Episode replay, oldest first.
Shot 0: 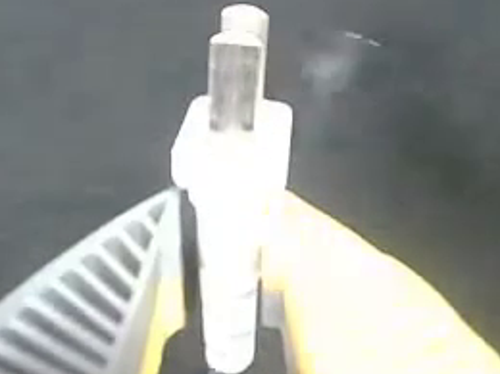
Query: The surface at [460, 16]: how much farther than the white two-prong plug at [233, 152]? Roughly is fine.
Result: 0.10 meters
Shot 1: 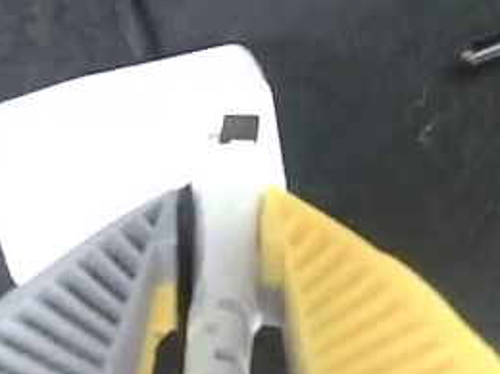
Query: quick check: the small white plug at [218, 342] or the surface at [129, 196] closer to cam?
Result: the small white plug at [218, 342]
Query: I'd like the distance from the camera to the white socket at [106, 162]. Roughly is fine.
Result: 0.15 meters
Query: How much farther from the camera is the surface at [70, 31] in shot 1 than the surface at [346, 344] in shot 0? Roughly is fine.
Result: 0.06 meters
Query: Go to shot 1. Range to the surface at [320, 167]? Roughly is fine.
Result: 0.18 meters
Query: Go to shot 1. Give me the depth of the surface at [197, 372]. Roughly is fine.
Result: 0.12 meters
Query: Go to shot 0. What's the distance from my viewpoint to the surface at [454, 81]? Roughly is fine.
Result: 0.22 meters
